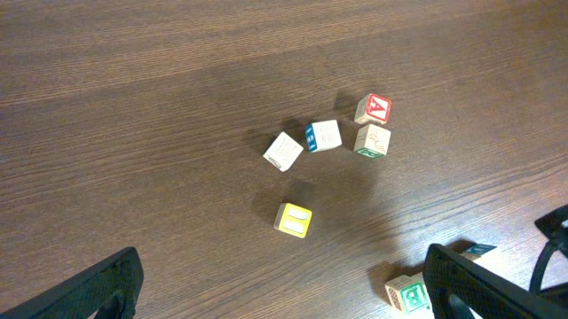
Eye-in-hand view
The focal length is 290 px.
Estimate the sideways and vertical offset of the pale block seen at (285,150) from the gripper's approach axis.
Right 0.1cm, then down 5.8cm.
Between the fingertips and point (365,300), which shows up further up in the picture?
The fingertips.
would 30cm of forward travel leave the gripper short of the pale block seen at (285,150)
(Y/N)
N.
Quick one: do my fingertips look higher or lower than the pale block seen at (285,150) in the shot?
Lower.
